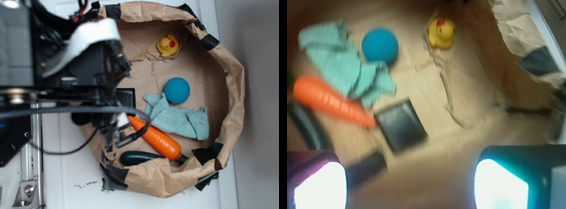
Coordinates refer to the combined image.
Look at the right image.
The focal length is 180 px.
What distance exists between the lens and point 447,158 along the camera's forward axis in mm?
207

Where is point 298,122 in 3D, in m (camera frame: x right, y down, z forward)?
(-0.134, 0.019, 0.171)

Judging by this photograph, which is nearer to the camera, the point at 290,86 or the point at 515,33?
the point at 515,33

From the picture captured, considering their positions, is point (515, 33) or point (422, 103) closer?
point (515, 33)

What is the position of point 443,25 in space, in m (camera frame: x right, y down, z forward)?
(0.019, -0.088, 0.200)

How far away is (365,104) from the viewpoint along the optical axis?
195 millimetres

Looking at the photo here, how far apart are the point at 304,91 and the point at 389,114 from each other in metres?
0.094

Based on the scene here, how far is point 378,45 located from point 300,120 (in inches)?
4.50

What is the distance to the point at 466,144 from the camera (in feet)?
0.695

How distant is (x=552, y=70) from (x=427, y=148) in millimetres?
139

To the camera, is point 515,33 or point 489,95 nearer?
point 515,33

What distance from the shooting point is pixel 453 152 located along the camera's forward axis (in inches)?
8.25

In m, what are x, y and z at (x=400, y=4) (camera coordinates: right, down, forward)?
(-0.032, -0.127, 0.218)

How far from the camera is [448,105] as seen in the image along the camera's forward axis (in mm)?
219

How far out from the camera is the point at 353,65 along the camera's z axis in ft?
0.595

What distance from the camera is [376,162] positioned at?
0.187 meters

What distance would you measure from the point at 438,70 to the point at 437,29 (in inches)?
1.88

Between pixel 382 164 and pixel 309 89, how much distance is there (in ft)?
0.367

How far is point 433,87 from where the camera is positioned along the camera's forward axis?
22.0 cm

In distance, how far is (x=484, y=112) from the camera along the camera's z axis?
0.220 metres

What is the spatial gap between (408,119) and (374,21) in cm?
13.0
